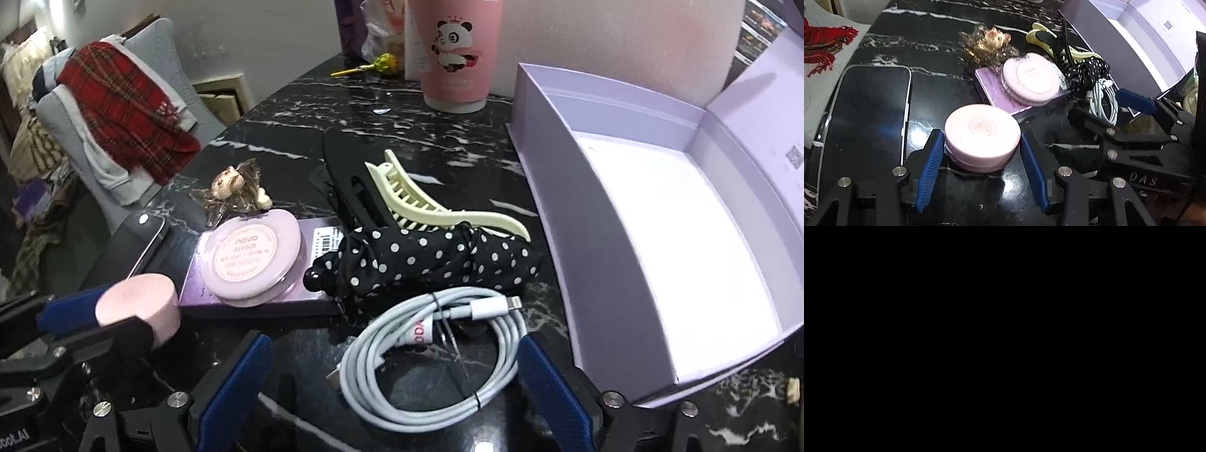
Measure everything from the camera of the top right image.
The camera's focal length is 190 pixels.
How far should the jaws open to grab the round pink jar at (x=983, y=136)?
I'd put it at 4 cm.
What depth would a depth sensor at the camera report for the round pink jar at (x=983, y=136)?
Close to 11 cm.
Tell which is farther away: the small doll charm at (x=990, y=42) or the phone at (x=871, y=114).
The small doll charm is the more distant one.
